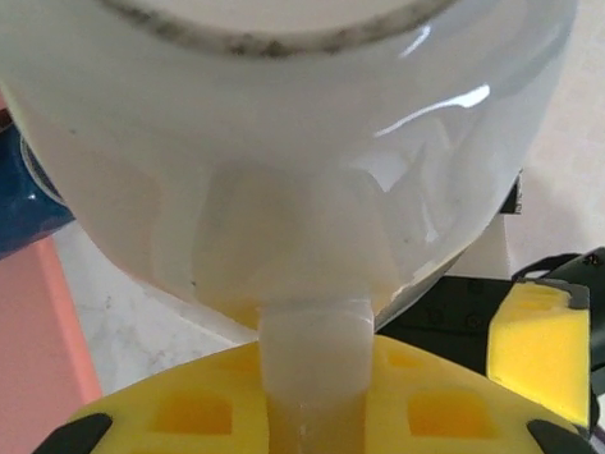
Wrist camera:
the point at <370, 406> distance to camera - 2.7 inches
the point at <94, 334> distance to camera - 18.4 inches
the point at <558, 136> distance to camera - 28.8 inches
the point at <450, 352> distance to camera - 8.5 inches
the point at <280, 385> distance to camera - 2.8 inches
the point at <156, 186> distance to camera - 2.6 inches
